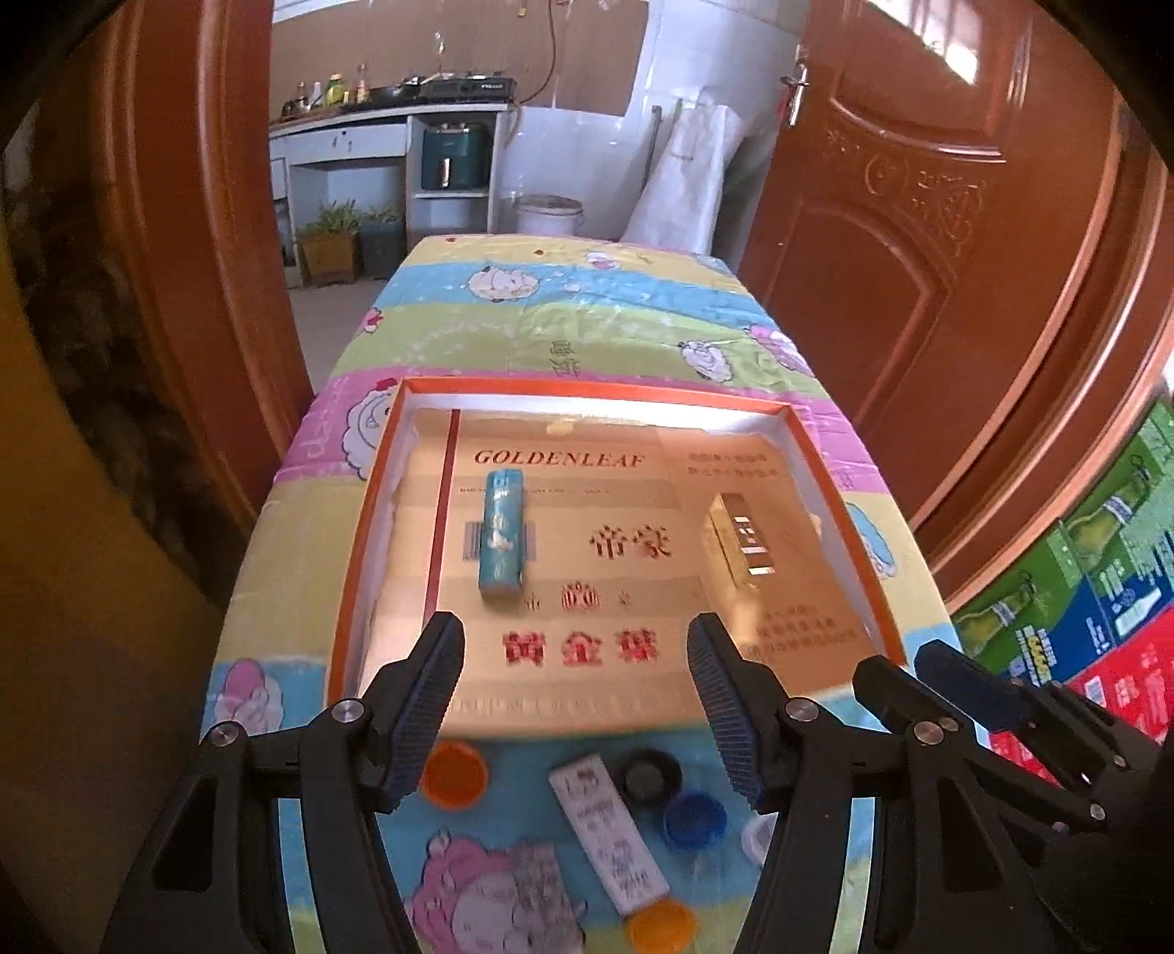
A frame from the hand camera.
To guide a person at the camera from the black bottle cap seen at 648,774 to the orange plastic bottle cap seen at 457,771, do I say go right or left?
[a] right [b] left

b

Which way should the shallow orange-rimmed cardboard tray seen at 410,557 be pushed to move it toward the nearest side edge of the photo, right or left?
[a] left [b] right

a

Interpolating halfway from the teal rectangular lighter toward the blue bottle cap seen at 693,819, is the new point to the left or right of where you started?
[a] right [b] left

a

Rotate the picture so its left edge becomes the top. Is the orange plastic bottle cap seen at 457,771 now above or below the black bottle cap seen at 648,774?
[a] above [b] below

a

